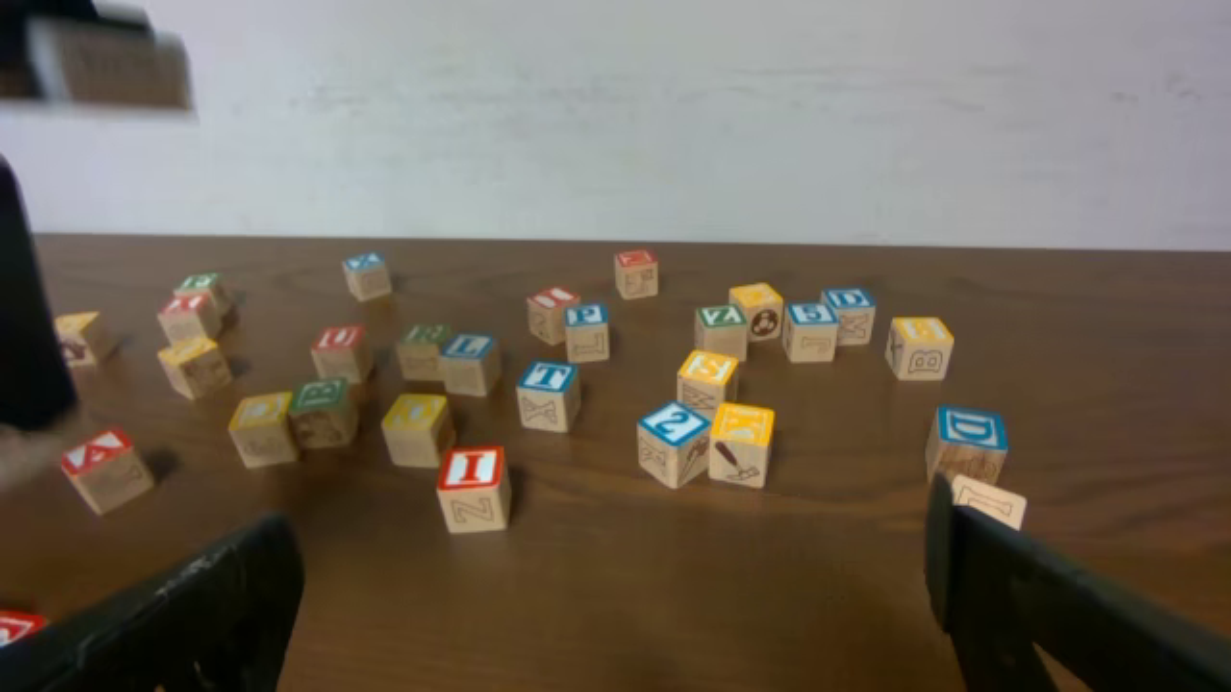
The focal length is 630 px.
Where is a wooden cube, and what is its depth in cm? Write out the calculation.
Position in the image: (472, 489)
Endpoints: (471, 449), (476, 532)
Size in the image = sqrt((476 - 471)**2 + (532 - 449)**2) = 83 px
Actual size ~ 4.1 cm
Depth = focal length * actual size / size in the image = 630 * 4.1 / 83 = 31.1 cm
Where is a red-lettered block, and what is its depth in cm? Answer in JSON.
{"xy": [339, 348], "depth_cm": 41.7}
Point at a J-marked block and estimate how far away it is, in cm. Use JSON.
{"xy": [968, 443], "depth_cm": 31.7}
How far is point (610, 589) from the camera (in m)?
0.28
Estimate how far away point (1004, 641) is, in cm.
8.4
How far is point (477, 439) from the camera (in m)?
0.38
